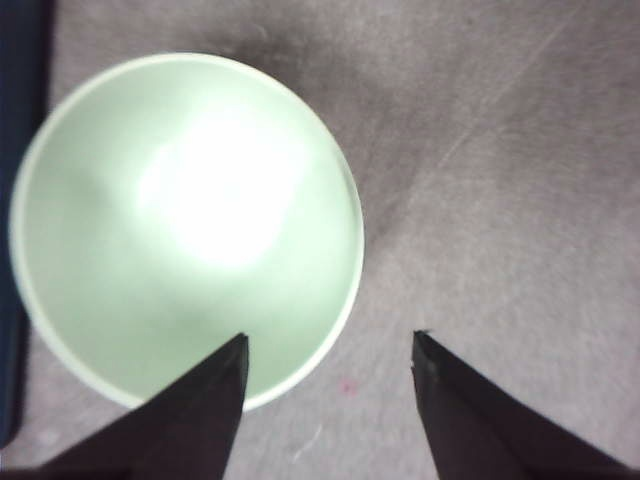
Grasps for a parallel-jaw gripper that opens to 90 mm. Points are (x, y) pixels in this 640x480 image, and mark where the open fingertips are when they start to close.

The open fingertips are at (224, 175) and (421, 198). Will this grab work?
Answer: Yes

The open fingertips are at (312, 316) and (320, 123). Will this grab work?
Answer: No

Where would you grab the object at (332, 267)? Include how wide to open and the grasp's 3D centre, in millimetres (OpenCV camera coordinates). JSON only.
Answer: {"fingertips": [[168, 52], [198, 179]], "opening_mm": 56, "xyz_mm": [-64, -54, 200]}

